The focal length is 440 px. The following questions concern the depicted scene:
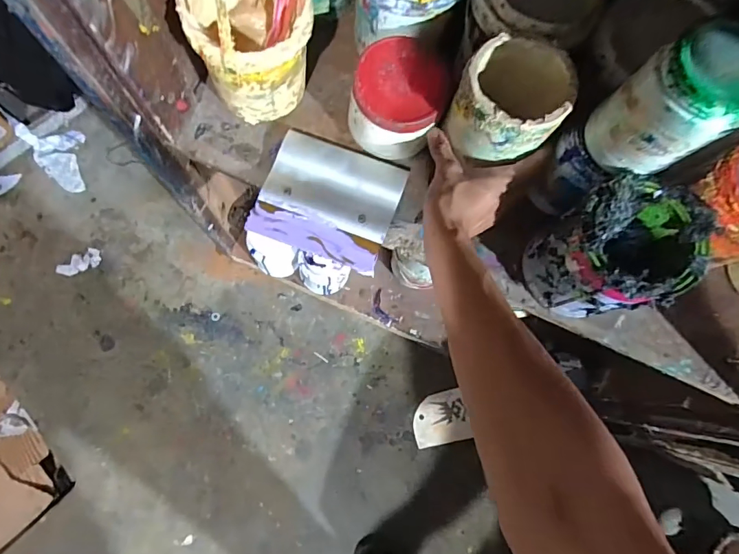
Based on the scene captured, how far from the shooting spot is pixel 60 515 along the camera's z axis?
2.796 feet

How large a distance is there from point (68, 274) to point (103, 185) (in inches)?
9.12

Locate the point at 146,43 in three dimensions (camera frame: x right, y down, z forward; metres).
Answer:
(-0.212, -0.221, 0.403)

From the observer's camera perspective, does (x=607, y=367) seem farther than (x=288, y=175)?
Yes

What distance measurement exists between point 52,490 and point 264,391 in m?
0.547

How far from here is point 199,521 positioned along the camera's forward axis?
0.868m

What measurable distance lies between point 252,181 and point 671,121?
0.405m

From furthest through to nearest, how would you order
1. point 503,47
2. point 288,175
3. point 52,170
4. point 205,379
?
1. point 52,170
2. point 205,379
3. point 288,175
4. point 503,47

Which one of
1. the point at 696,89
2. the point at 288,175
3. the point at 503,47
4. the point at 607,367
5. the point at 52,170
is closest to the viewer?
the point at 696,89

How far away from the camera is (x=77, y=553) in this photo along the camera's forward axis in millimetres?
831

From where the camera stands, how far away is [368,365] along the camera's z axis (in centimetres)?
95.9

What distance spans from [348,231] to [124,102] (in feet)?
0.881

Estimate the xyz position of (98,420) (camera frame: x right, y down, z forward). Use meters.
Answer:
(-0.582, 0.308, 0.903)

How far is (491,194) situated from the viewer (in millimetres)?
439

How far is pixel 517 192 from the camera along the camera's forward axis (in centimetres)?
52.8

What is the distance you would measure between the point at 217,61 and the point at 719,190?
476 millimetres

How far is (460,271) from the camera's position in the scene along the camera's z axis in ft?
1.233

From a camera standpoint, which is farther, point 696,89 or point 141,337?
point 141,337

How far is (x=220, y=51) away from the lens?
1.336 feet

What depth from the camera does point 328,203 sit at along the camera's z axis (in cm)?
49.9

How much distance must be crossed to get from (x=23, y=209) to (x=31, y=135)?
0.625ft

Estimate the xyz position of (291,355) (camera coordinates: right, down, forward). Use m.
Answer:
(-0.173, 0.172, 0.949)
